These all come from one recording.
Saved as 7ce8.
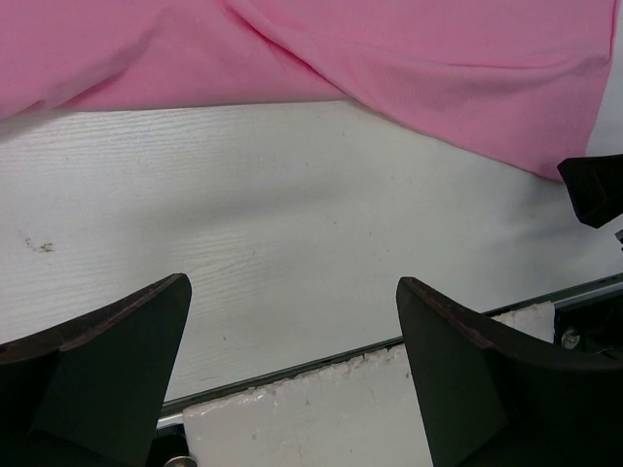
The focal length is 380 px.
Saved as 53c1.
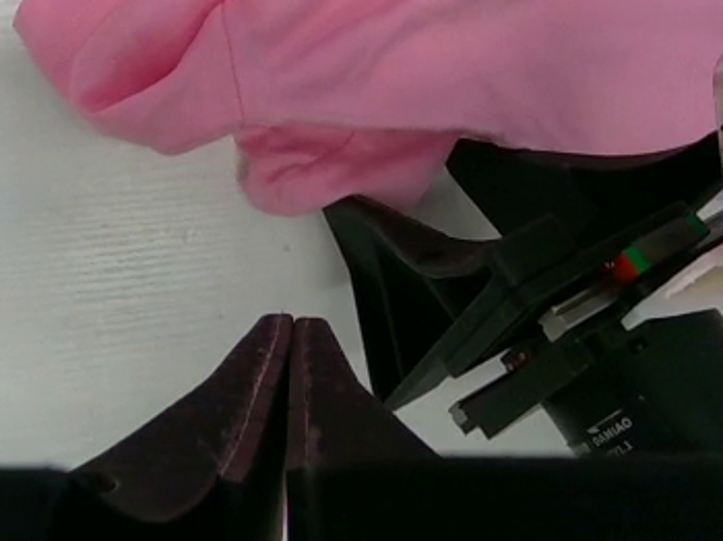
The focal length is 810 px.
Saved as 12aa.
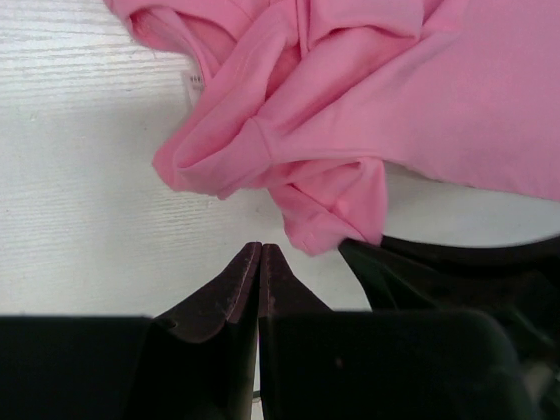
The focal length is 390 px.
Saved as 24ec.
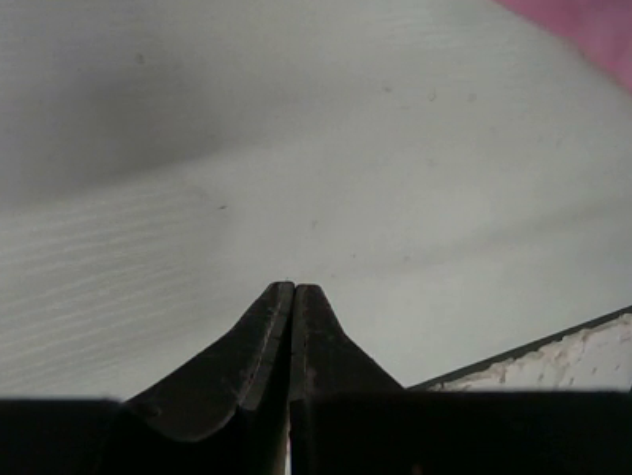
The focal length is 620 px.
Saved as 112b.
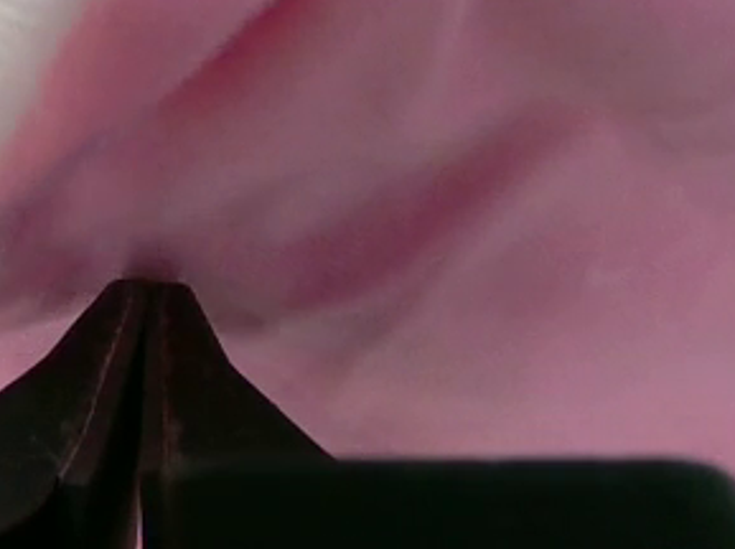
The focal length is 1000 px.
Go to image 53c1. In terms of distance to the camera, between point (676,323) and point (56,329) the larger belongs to point (56,329).
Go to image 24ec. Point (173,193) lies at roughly 0.19 m from the camera.
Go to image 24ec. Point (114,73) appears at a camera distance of 0.16 m.
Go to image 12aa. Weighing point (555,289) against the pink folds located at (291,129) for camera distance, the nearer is point (555,289).
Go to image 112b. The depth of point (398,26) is 0.13 m.
